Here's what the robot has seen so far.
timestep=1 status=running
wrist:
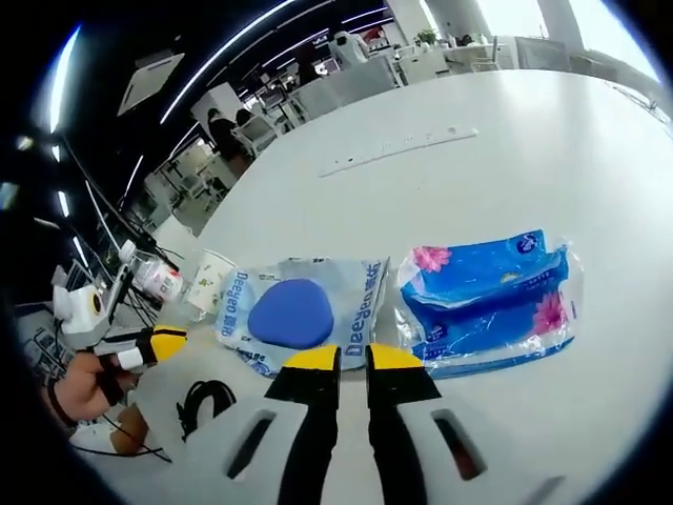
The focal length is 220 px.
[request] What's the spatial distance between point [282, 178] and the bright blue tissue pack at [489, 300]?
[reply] 50.5 cm
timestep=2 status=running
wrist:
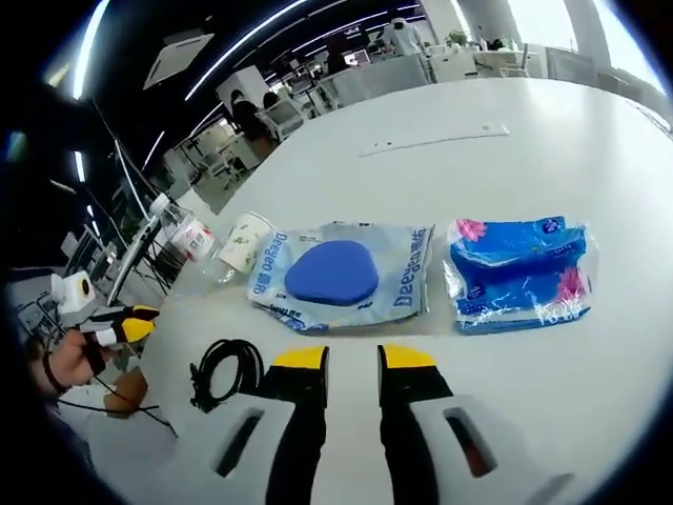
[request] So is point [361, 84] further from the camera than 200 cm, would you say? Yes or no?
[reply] no
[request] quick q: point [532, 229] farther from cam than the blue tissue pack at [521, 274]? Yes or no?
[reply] yes
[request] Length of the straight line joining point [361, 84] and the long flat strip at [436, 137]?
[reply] 77.3 cm
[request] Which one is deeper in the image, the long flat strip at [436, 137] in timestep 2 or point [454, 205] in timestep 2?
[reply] the long flat strip at [436, 137] in timestep 2
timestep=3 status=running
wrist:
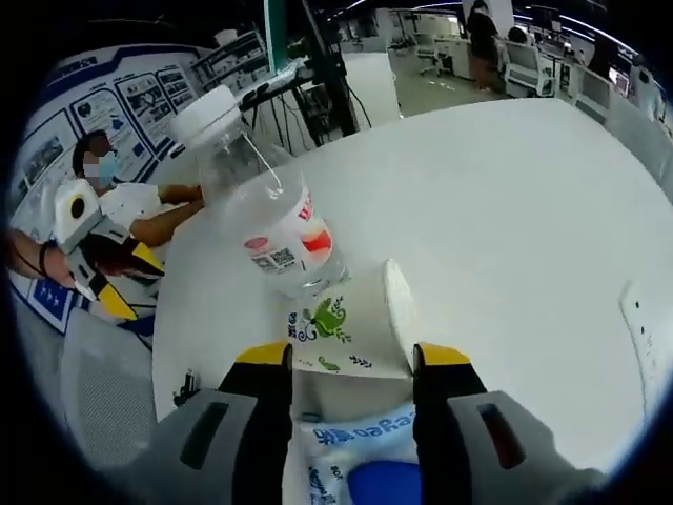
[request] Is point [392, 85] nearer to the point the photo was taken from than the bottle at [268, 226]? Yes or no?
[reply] no
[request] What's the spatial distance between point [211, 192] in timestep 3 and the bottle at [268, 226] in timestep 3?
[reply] 3.5 cm
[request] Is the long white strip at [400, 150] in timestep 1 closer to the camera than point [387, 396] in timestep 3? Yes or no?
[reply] no
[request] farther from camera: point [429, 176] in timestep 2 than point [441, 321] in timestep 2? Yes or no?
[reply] yes
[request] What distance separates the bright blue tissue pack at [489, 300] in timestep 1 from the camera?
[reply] 12.1 cm
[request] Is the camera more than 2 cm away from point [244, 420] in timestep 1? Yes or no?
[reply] yes
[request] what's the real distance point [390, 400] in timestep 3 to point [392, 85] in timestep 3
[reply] 192.6 cm
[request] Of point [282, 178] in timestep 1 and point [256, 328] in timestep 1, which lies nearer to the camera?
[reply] point [256, 328] in timestep 1
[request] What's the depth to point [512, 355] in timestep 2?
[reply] 11.2 cm
